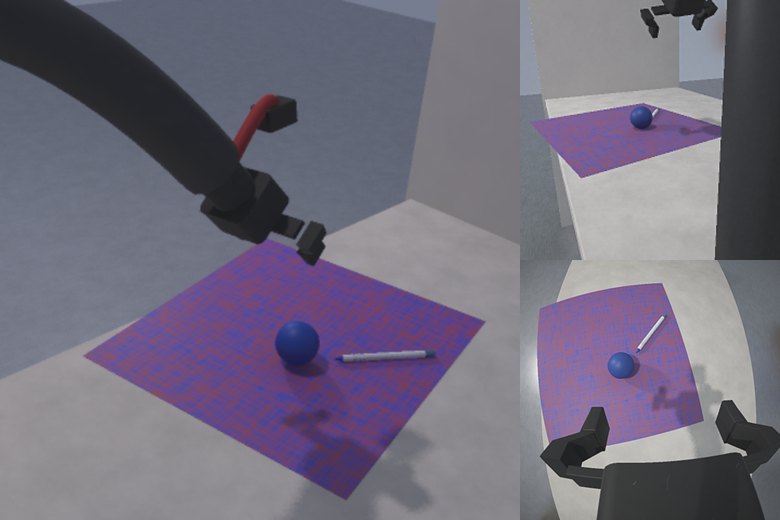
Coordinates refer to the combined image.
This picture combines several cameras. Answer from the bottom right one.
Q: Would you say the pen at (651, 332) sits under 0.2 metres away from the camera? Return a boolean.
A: False
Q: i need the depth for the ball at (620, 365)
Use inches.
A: 11.3 inches
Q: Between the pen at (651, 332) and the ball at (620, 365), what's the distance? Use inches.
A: 5.0 inches
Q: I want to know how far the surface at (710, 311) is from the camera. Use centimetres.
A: 39.7 centimetres
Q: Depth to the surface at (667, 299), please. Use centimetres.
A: 38.2 centimetres
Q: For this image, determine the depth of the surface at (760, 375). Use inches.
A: 43.2 inches
